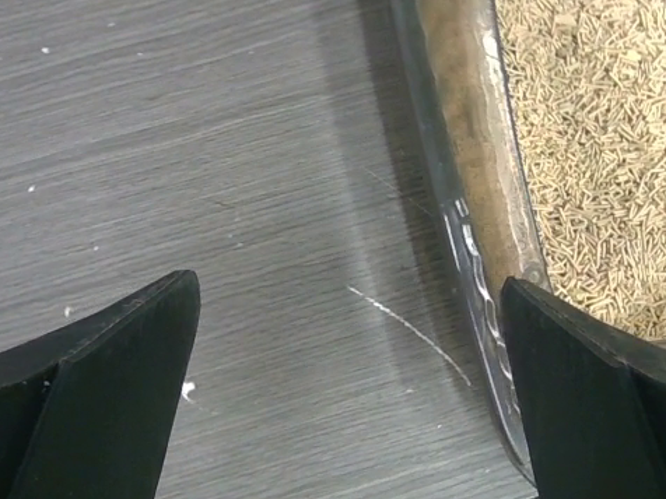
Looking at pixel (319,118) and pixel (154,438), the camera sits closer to pixel (154,438).
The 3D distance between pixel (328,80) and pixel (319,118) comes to 2.1 centimetres.
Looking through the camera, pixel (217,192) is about 27.9 centimetres away.
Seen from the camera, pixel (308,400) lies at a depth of 27.6 centimetres.
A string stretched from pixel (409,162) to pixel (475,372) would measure 11.2 centimetres.
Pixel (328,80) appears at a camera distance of 28.1 centimetres.
